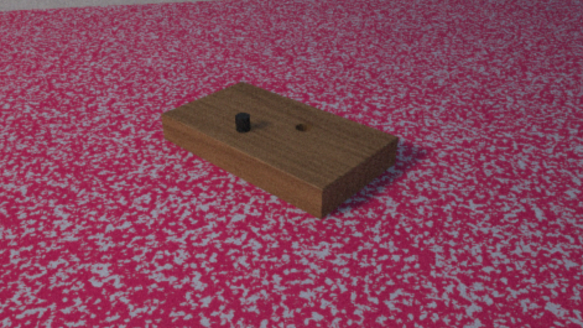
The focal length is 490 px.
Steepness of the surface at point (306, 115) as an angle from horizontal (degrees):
0
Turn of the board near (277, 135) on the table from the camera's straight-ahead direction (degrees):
50
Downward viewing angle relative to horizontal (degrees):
32
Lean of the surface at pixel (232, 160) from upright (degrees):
0
